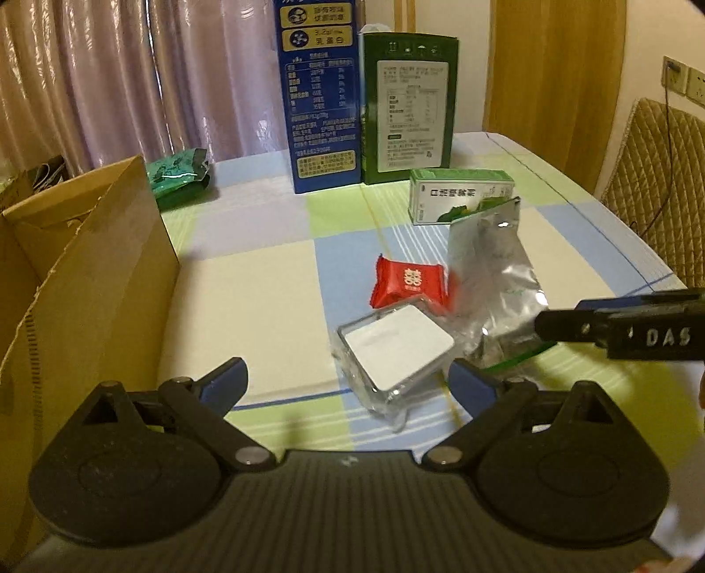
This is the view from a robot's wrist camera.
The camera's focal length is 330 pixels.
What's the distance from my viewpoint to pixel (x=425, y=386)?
About 20.4 centimeters.
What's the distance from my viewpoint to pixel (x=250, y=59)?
About 97.6 centimeters.
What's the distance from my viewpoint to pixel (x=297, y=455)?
About 6.0 centimeters.
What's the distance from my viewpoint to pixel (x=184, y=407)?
About 7.1 centimeters.
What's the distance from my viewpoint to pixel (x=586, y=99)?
About 55.4 centimeters.
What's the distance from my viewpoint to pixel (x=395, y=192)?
About 38.5 centimeters.
